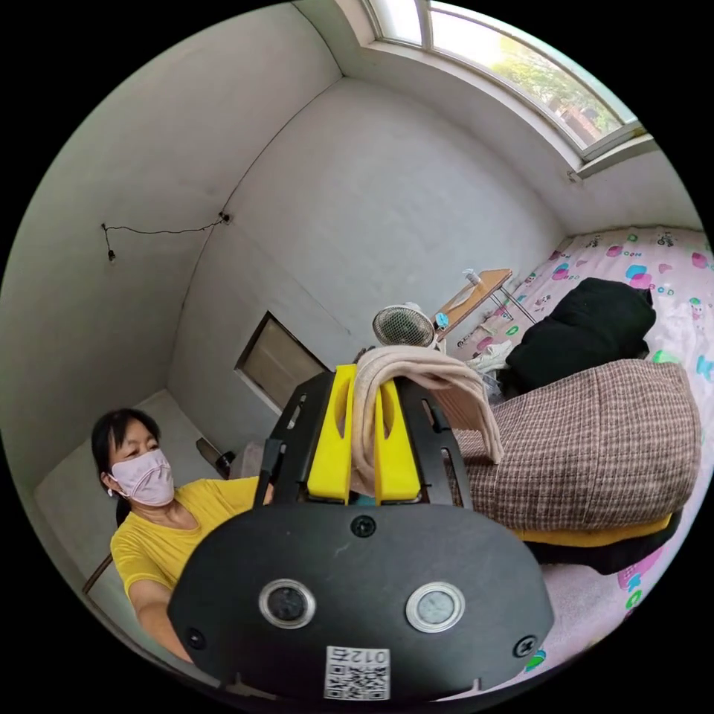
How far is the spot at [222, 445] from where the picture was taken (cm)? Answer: roughly 337.7 centimetres
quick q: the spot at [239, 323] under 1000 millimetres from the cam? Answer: no
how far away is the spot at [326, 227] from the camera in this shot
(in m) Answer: roughly 1.617 metres
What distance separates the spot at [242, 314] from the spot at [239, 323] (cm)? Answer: roughly 13.2 centimetres
